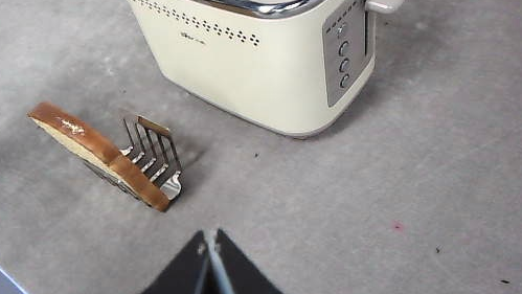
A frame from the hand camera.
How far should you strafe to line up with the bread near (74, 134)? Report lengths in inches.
4.3 in to the left
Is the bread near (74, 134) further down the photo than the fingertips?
no
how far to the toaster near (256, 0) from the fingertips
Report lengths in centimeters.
28.9 cm
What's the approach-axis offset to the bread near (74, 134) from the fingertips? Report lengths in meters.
0.251 m
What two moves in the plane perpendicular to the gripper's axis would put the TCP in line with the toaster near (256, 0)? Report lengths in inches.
1.4 in to the right, 1.9 in up
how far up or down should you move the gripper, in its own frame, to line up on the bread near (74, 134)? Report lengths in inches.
2.0 in down
